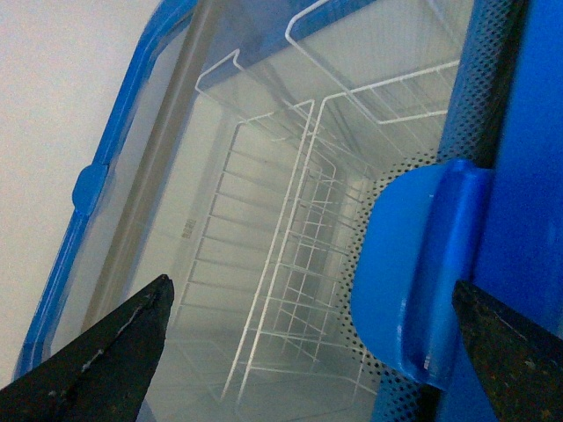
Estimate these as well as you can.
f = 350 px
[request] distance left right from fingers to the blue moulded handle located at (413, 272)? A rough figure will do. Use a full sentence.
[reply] The arm's lateral step to align the jaws with the blue moulded handle located at (413, 272) is 34 millimetres right.
